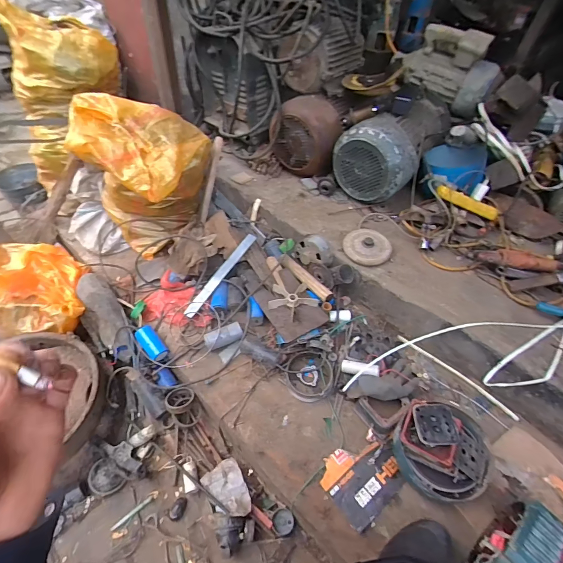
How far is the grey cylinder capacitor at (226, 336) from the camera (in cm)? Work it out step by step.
Edge pixels: (204, 344), (242, 329)
Real size ≈ 11.2 cm
Size in pixels = √((242 - 204)² + (344 - 329)²) = 41 px
Focal length ≈ 350 px
Depth = focal length × real size / size in pixels = 350 × 11.2 / 41 = 95.6 cm
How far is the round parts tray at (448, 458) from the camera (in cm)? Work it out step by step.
Edge pixels: (442, 402), (443, 503)
Real size ≈ 21.1 cm
Size in pixels = √((443 - 442)² + (503 - 402)²) = 101 px
Depth = focal length × real size / size in pixels = 350 × 21.1 / 101 = 73.1 cm
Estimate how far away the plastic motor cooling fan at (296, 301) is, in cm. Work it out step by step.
Edge pixels: (268, 302), (319, 302)
Real size ≈ 14.6 cm
Size in pixels = 319 - 268 = 51 px
Depth = focal length × real size / size in pixels = 350 × 14.6 / 51 = 100.2 cm
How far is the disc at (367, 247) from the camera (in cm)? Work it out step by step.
Edge pixels: (342, 247), (392, 247)
Real size ≈ 15.2 cm
Size in pixels = 392 - 342 = 50 px
Depth = focal length × real size / size in pixels = 350 × 15.2 / 50 = 106.4 cm
